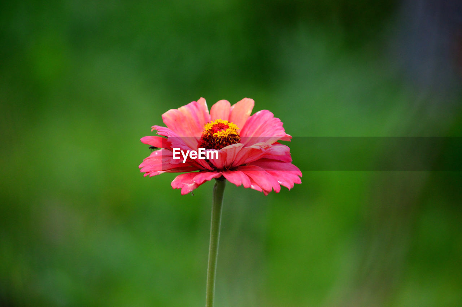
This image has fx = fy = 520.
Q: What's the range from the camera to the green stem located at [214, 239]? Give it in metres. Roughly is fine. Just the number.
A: 0.22
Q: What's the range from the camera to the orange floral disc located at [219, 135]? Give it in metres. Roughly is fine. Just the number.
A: 0.23
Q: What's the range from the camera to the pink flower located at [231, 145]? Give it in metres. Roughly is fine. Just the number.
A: 0.21
